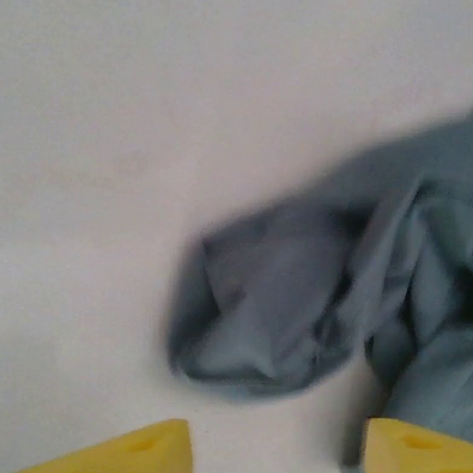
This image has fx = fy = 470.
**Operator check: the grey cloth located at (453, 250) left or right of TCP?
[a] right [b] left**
[a]

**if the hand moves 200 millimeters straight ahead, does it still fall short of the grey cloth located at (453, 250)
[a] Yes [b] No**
[b]

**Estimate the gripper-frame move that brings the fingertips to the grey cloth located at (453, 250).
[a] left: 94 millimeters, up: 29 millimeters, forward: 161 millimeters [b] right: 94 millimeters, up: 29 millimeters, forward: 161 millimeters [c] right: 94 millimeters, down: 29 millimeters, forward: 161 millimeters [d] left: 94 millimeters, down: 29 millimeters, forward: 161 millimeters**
[c]

